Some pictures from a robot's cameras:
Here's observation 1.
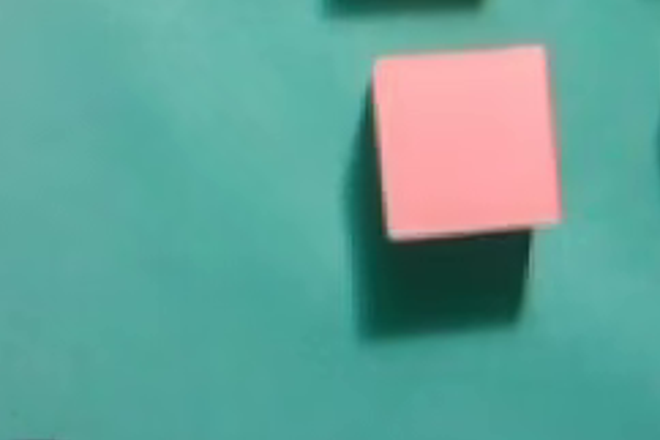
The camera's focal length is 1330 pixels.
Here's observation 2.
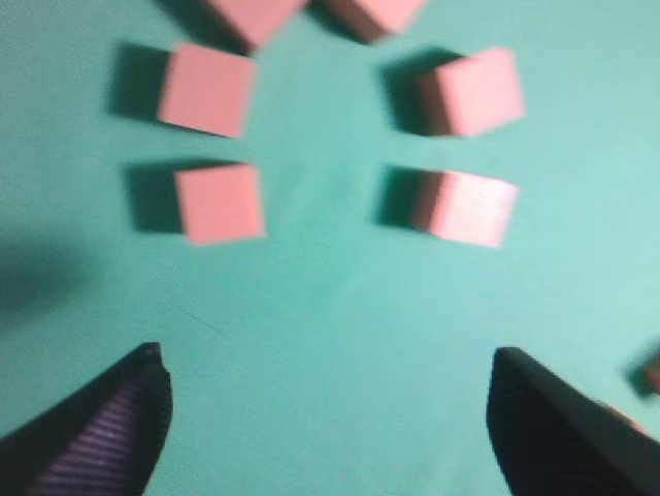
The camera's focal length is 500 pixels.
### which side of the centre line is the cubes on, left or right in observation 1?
Right

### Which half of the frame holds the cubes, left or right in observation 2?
Left

